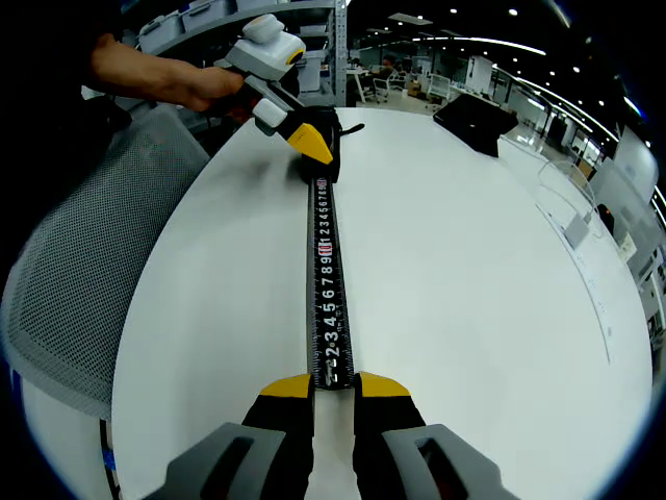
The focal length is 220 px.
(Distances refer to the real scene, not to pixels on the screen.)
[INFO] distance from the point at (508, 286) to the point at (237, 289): 24.6 cm
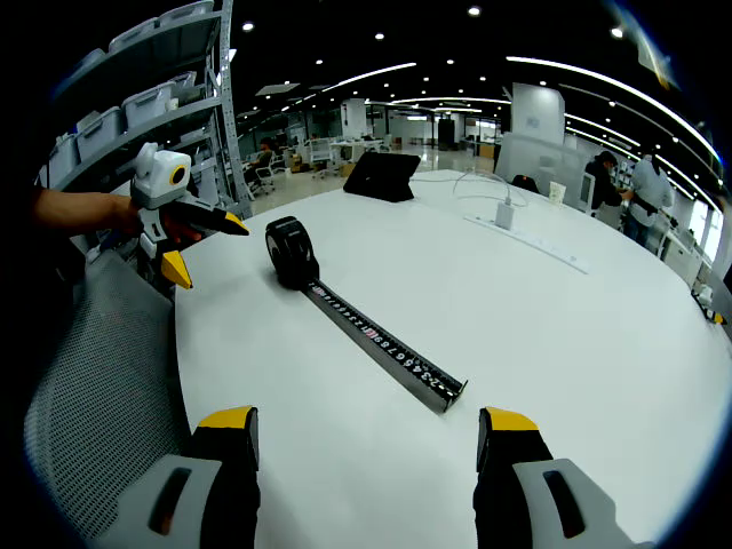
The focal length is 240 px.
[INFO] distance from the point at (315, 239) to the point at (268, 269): 11.0 cm
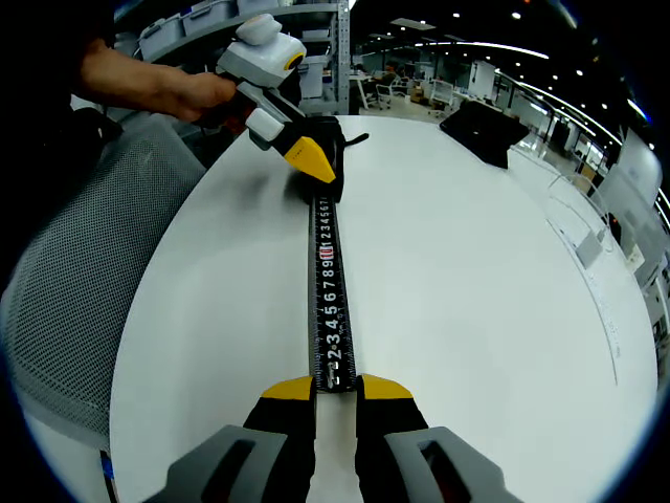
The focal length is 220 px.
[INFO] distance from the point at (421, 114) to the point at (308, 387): 420.7 cm
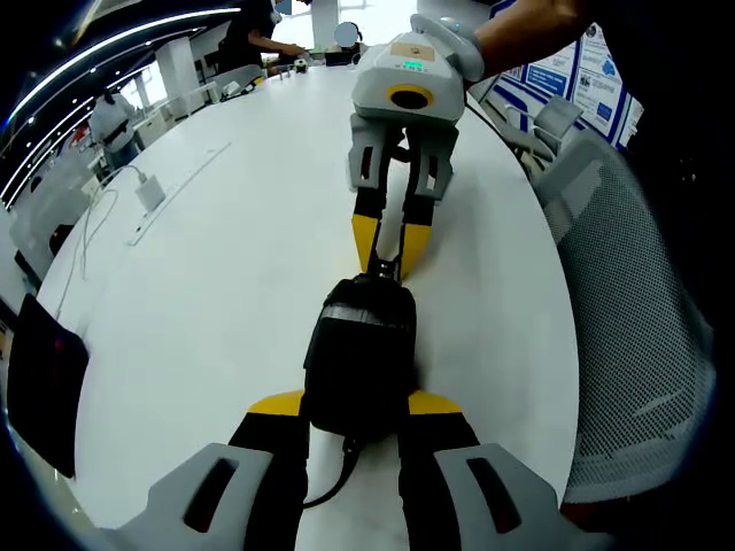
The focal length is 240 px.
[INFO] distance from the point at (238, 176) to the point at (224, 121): 45.0 cm
